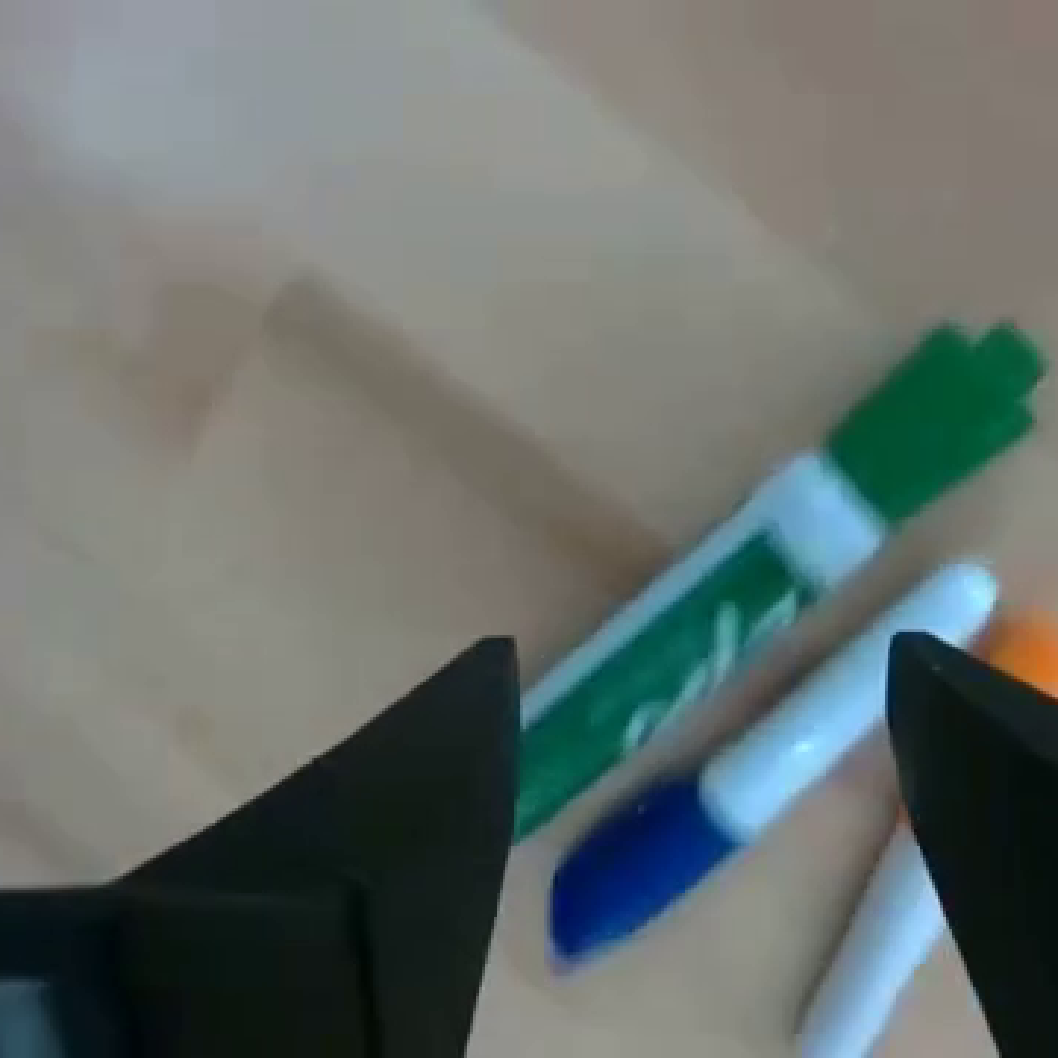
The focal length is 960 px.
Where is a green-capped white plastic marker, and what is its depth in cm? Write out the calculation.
Pixel: (941, 415)
Opposite edges: (721, 525), (798, 618)
Apparent size = √((798 - 721)² + (618 - 525)²) = 121 px
Physical size ≈ 1.6 cm
Distance = focal length · physical size / apparent size = 960 · 1.6 / 121 = 12.7 cm
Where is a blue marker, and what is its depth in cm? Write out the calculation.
Pixel: (659, 841)
Opposite edges: (551, 932), (991, 579)
Apparent size = √((991 - 551)² + (932 - 579)²) = 564 px
Physical size ≈ 8.6 cm
Distance = focal length · physical size / apparent size = 960 · 8.6 / 564 = 14.6 cm
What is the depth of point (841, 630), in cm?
13.9
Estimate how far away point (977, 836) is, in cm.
8.7
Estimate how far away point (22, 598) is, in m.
0.160
